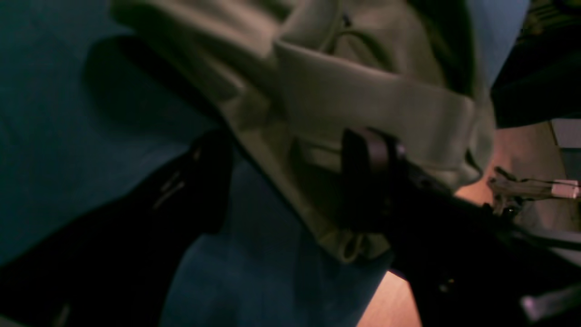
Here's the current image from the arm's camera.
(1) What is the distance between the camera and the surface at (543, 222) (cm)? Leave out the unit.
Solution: 202.0
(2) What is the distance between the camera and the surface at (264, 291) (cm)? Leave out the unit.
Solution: 17.0
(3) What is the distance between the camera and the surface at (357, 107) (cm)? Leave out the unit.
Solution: 13.1
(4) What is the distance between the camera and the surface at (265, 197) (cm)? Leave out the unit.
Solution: 16.9
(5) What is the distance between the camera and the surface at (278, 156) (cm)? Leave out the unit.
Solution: 16.6
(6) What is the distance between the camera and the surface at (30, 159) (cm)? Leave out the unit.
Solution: 11.5
